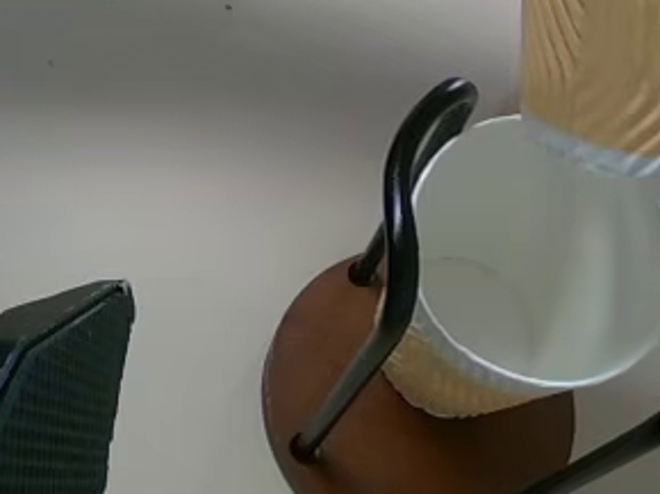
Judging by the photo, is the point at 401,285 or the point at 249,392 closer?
the point at 401,285

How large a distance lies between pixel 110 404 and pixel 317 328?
0.20 metres

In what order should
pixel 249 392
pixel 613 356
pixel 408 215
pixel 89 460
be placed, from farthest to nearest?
pixel 249 392 > pixel 613 356 > pixel 408 215 > pixel 89 460

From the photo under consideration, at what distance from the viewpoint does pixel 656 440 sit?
0.663 feet

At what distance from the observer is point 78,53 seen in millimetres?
339

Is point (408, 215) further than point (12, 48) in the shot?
No

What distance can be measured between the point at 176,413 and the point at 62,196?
0.09 metres

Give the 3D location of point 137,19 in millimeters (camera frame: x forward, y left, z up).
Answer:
(353, 76, 90)

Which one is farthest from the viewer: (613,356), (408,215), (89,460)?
(613,356)

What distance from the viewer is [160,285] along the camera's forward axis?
0.30 meters

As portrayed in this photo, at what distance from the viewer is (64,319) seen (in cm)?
8.6

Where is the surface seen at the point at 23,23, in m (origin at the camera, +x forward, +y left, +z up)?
(0.340, 0.116, 0.085)

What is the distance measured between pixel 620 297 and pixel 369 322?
0.289 ft

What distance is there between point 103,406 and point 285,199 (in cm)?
23.7

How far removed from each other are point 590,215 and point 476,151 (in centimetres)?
3.9

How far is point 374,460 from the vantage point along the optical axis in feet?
0.93

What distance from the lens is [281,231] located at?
1.057 ft

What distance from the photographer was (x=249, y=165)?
0.33 metres

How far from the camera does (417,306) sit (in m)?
0.21

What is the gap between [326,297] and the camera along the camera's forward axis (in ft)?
1.00

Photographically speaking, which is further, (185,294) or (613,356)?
(185,294)

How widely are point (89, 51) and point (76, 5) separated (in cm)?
2.3

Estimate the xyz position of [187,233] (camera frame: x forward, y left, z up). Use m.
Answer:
(0.314, 0.049, 0.005)
